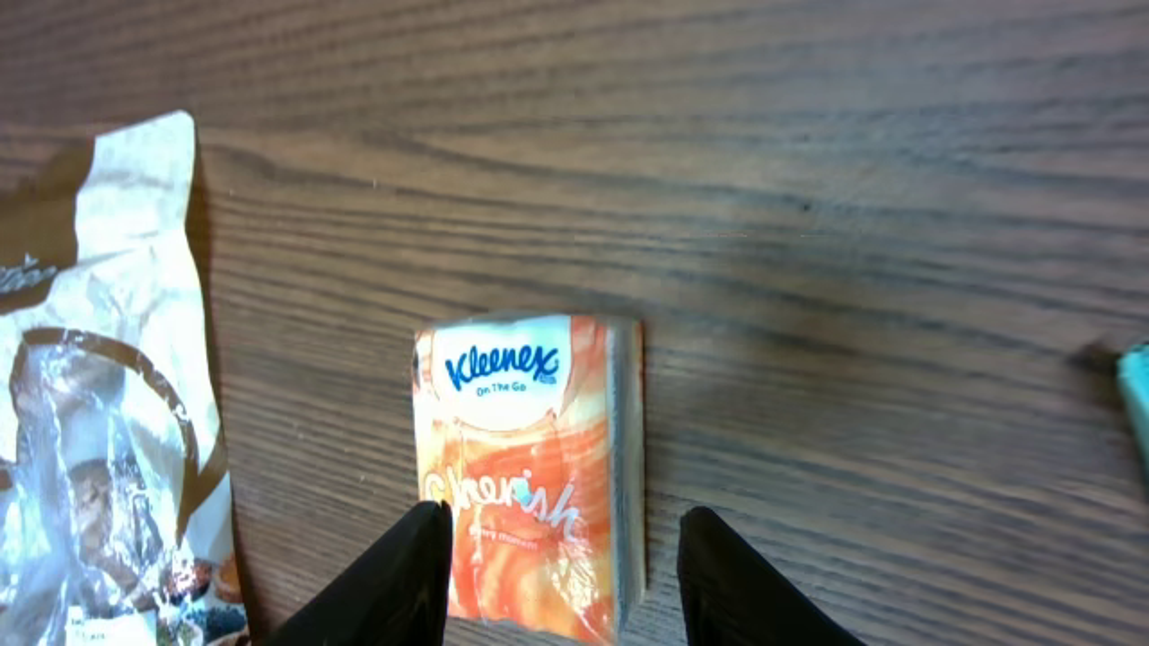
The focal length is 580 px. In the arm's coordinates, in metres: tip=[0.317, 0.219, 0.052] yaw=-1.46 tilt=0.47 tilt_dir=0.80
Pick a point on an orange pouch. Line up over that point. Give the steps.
Orange pouch: pixel (528, 383)
Going straight down, the gripper lands at: (622, 464)
Error right in the image ~ -0.021 m
Error up in the image ~ 0.018 m
Image right, in the arm's axes = (cos(yaw), sin(yaw)) = (cos(-1.46), sin(-1.46)) = (0.111, -0.994)
Image up, in the arm's axes = (-sin(yaw), cos(yaw)) = (0.994, 0.111)
Move = error right * image right + error up * image up = -0.021 * (0.111, -0.994) + 0.018 * (0.994, 0.111) = (0.016, 0.023) m
New position = tip + move = (0.317, 0.219) + (0.016, 0.023) = (0.333, 0.242) m
Distance to move = sqrt(0.016**2 + 0.023**2) = 0.028 m
Lined up to begin with (within 0.02 m)? 0.028 >= 0.02, so no
